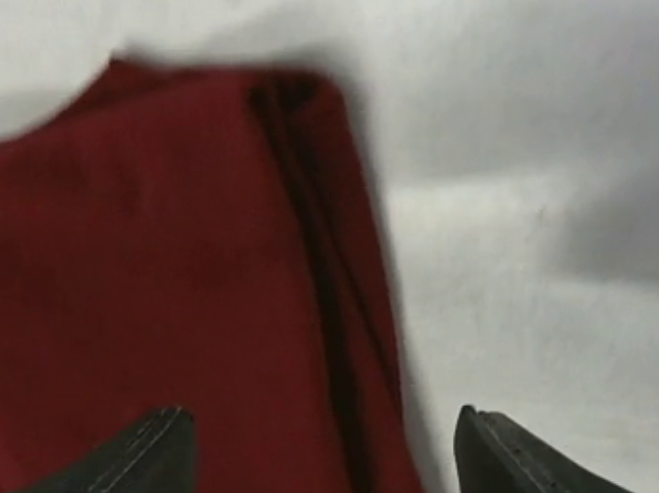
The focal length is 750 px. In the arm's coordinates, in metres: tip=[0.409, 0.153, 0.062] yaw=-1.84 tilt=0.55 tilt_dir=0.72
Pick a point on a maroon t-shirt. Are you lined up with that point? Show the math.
Maroon t-shirt: at (103, 345)
Going straight down, the gripper lands at: (412, 289)
Error right in the image ≈ -0.094 m
Error up in the image ≈ -0.037 m
Image right, in the arm's axes = (cos(yaw), sin(yaw)) = (cos(-1.84), sin(-1.84)) = (-0.266, -0.964)
Image up, in the arm's axes = (-sin(yaw), cos(yaw)) = (0.964, -0.266)
Move = error right × image right + error up × image up = -0.094 × (-0.266, -0.964) + (-0.037) × (0.964, -0.266) = (-0.011, 0.100) m
Goal = tip + move = (0.409, 0.153) + (-0.011, 0.100) = (0.398, 0.253) m
Length of the move = √((-0.011)² + 0.100²) = 0.101 m
Lined up (within 0.02 m)? 0.101 ≥ 0.02, so no
